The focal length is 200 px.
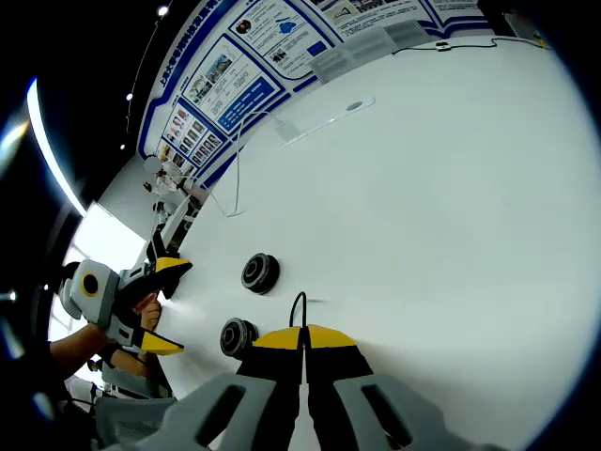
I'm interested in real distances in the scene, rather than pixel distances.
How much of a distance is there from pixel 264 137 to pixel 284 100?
5.166 ft

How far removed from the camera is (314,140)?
0.362 m

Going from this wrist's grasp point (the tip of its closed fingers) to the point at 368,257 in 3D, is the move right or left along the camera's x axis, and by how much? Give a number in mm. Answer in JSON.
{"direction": "right", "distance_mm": 45}

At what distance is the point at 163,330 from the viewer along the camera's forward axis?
0.352 metres

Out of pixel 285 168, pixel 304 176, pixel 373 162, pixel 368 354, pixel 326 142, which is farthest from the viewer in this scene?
pixel 285 168

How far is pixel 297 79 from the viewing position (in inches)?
63.39

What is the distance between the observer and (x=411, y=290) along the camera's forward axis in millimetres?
109

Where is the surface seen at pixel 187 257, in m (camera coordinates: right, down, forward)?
(-0.337, 0.072, 0.500)

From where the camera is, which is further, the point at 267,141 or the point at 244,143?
the point at 244,143

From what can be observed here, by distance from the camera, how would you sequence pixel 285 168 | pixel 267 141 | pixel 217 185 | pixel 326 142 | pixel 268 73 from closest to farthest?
pixel 326 142, pixel 285 168, pixel 267 141, pixel 217 185, pixel 268 73

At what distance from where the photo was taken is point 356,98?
37.6 centimetres

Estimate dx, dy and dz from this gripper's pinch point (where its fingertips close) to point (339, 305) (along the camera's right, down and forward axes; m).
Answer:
(0.022, -0.008, 0.012)

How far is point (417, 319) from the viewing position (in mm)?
96

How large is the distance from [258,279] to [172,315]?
13.42 inches

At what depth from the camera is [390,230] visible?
0.145 metres

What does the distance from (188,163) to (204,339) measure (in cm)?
361.7

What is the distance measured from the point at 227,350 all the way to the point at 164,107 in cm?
334.1

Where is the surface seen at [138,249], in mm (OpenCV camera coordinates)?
(-3318, 332, 2949)

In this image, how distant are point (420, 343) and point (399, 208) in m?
0.106

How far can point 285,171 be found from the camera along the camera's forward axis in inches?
14.07

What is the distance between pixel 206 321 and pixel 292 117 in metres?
0.679

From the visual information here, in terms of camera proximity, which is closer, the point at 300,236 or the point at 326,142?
the point at 300,236

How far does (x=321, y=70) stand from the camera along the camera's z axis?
28.19 inches

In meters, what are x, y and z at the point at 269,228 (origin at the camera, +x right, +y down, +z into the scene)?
(-0.047, -0.006, 0.267)

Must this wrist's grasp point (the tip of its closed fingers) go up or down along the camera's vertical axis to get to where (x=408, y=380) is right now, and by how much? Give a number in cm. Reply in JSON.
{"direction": "down", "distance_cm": 2.1}

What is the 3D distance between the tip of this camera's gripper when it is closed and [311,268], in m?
0.060

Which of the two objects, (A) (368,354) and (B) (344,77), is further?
(B) (344,77)
